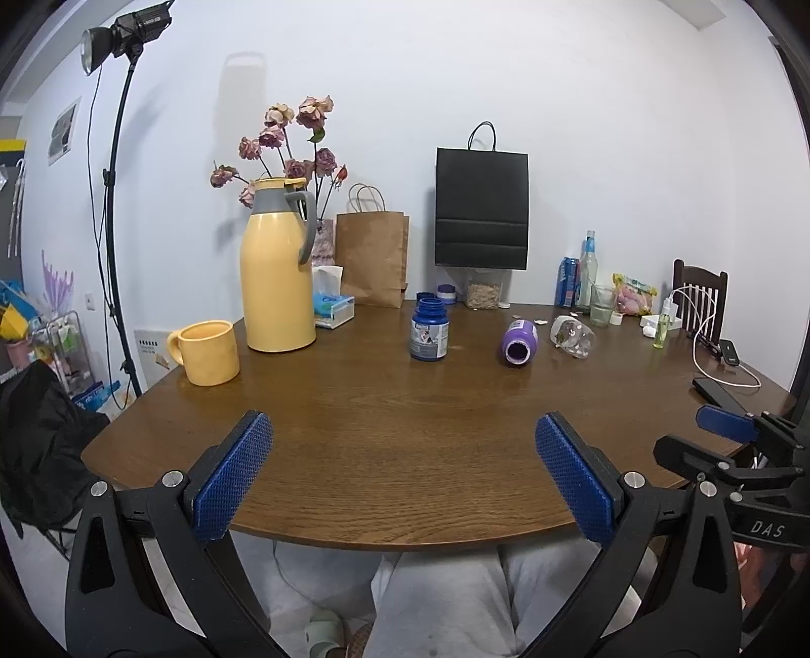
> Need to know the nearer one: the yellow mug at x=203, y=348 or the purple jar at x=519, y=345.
The yellow mug is the nearer one.
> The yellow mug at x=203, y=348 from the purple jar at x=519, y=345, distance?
My estimate is 49.9 cm.
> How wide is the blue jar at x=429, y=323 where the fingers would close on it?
Around 6.1 cm, I'd say.
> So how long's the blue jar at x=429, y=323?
Roughly 10.7 cm.
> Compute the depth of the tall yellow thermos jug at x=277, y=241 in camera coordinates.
The camera is 47.6 cm from the tall yellow thermos jug at x=277, y=241.
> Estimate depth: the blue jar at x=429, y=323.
About 50.5 cm.
